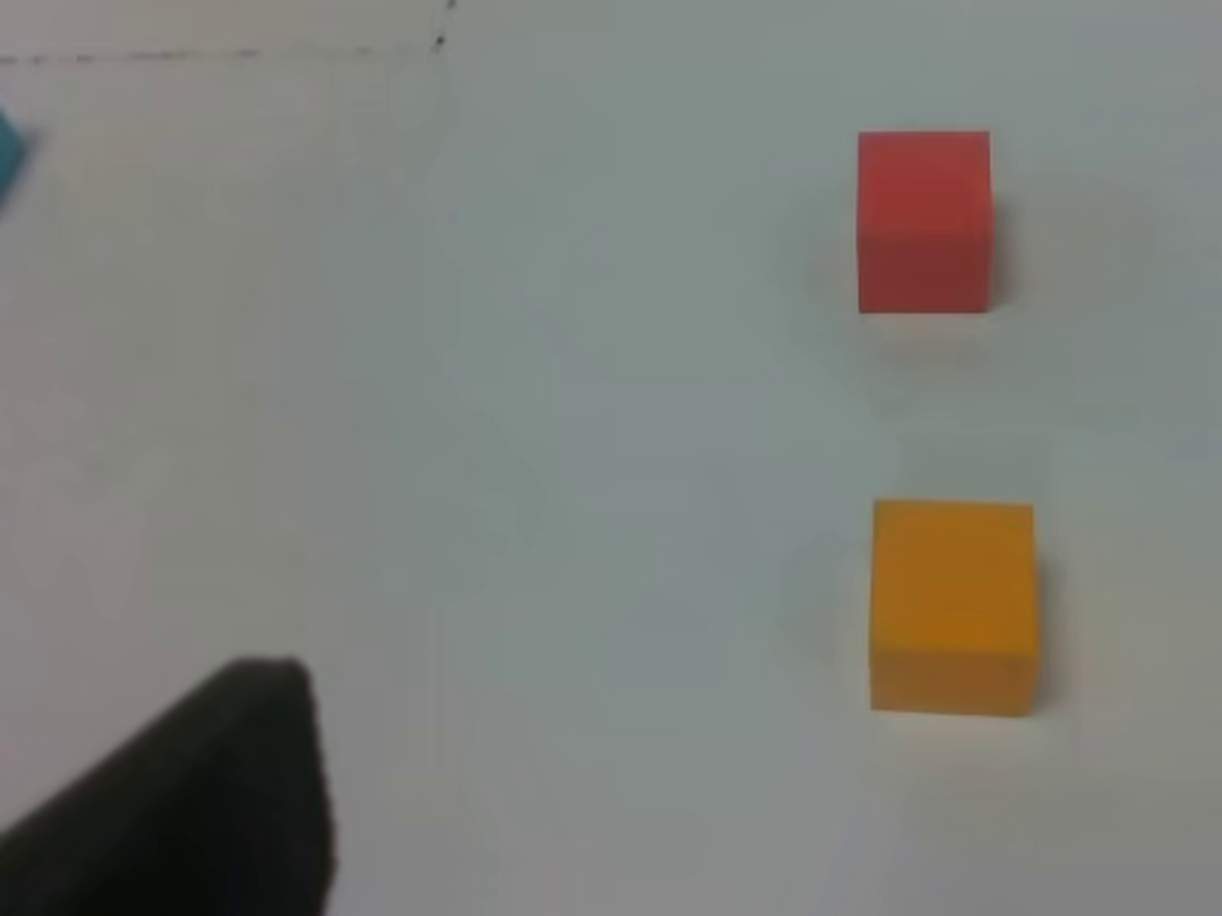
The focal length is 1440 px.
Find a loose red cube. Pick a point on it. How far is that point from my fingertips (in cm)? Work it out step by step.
Where the fingertips would meet: at (816, 720), depth ≈ 12.0 cm
Loose red cube: at (924, 218), depth ≈ 41.7 cm
Forward = object depth − fingertip depth = 41.7 − 12.0 = 29.7 cm
Right of the fingertips ≈ 4.3 cm
Down from the fingertips ≈ -6.9 cm
Straight-line distance = √(forward² + right² + down²) = √(29.7² + 4.3² + (-6.9)²) = 30.8 cm
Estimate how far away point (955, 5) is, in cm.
53.4
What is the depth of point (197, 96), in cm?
52.9
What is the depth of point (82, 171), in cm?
50.9
